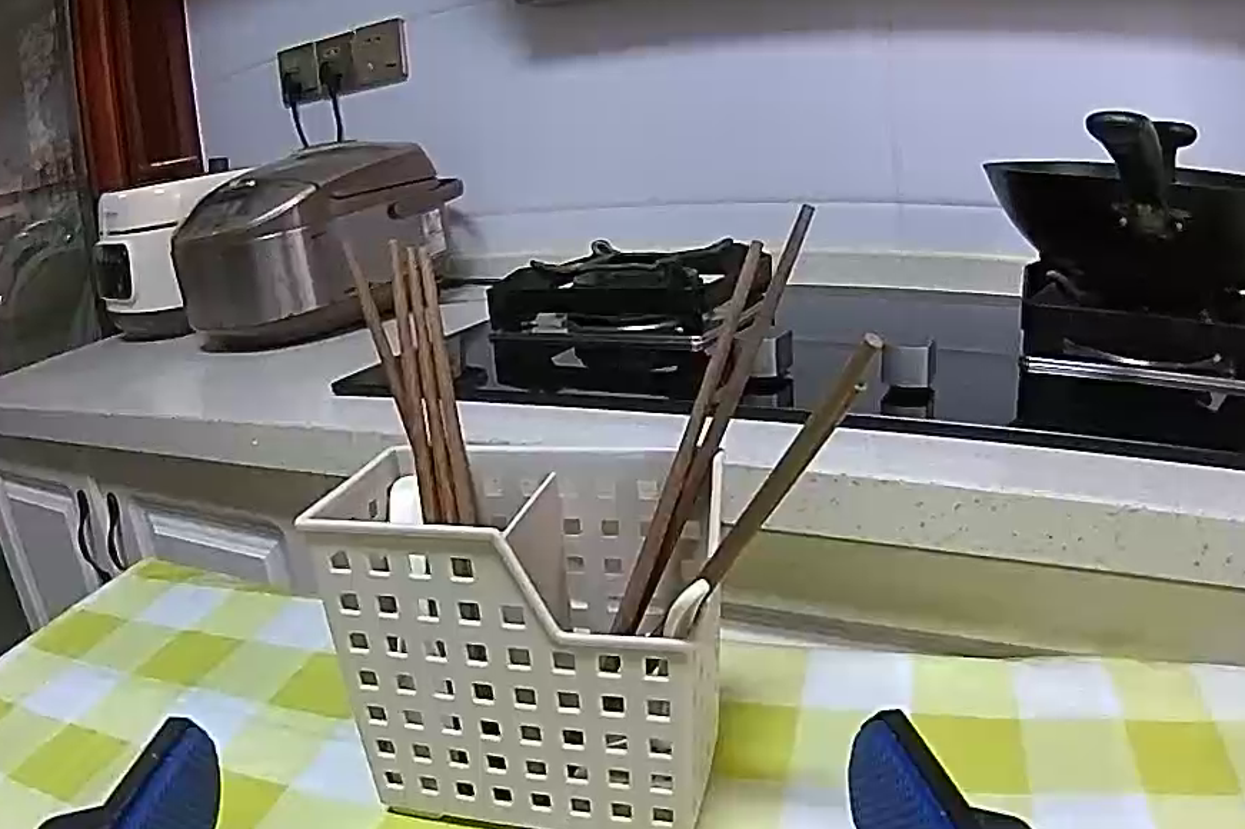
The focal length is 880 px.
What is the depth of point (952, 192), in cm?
86.5
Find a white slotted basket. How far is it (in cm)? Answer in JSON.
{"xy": [493, 711], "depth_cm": 33.2}
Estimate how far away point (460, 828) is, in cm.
36.7
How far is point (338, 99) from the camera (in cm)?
123.5
